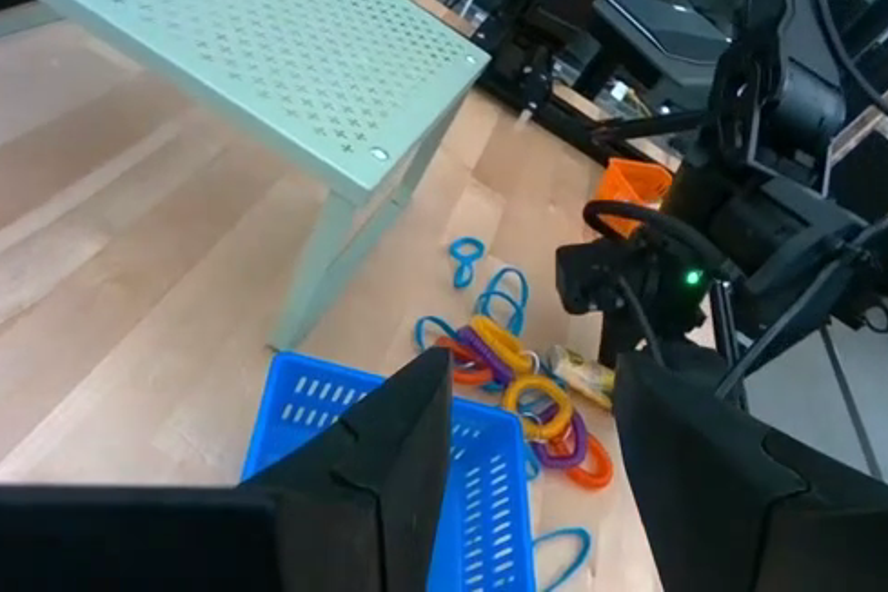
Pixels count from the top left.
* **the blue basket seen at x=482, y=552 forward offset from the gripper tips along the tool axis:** 6.7 inches
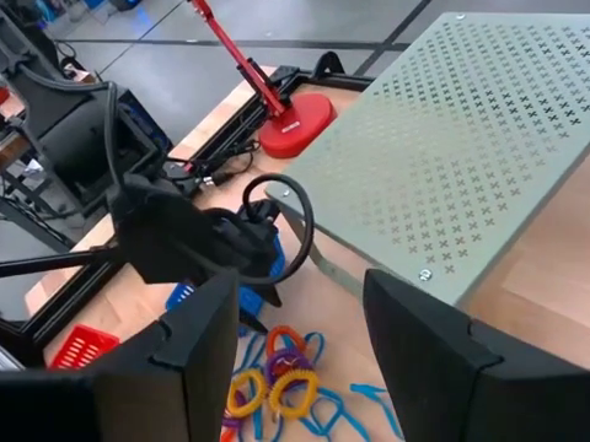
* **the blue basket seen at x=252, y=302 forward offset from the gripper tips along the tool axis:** 13.4 inches
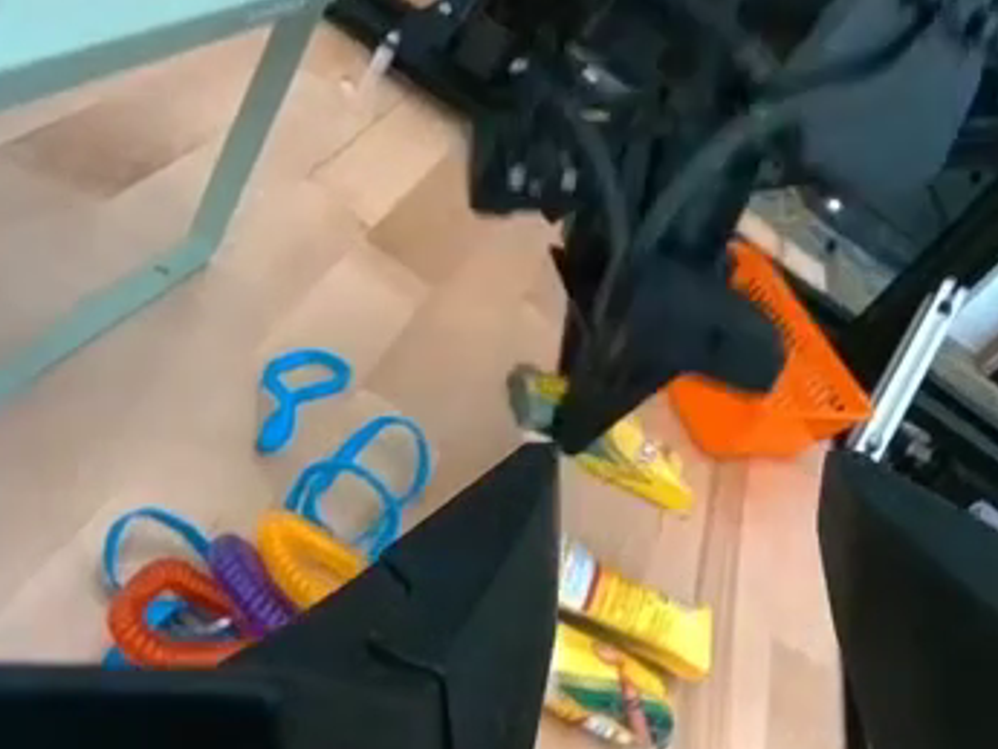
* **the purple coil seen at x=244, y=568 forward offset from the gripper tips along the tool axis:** 6.8 inches
